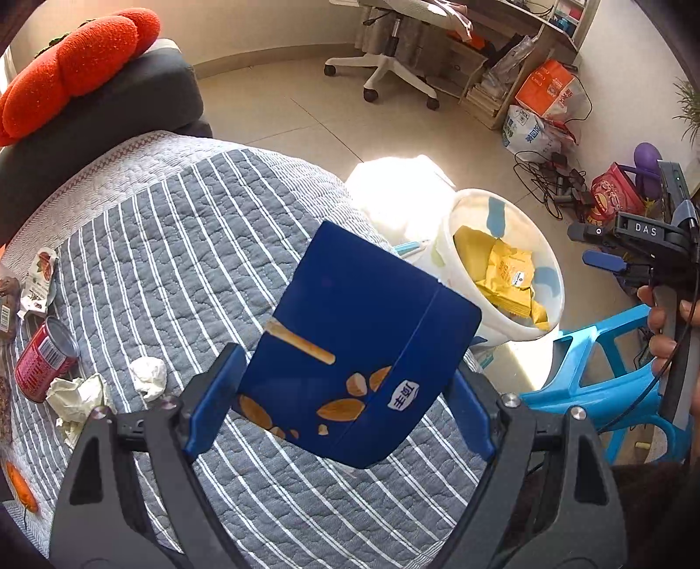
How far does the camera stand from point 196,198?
249 mm

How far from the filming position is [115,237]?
214 mm

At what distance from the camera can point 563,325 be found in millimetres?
581

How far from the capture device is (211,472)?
14.8 centimetres

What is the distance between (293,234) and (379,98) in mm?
1104

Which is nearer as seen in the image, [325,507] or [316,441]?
[316,441]

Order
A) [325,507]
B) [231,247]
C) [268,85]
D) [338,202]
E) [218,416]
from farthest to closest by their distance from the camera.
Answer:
[268,85] → [338,202] → [231,247] → [325,507] → [218,416]

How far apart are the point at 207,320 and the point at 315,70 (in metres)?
1.480

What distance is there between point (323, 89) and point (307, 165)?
101.5cm

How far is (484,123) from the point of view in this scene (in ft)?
3.460

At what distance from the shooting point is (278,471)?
0.158m

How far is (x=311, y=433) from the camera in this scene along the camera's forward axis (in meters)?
0.093

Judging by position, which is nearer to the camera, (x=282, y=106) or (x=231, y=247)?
(x=231, y=247)

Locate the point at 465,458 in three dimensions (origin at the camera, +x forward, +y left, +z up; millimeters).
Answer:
(174, -108, -155)

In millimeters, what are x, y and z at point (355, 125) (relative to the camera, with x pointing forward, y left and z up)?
(882, -58, 559)

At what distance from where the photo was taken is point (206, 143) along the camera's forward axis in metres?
0.299

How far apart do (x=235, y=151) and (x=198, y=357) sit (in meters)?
0.241

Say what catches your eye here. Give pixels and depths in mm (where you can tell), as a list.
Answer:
- blue plastic stool (591, 372)
- white bin (455, 263): 217 mm
- white office chair (396, 67): 948 mm
- snack packet (40, 280)
- dark blue snack box (363, 350): 88 mm
- striped quilt (175, 245): 226 mm
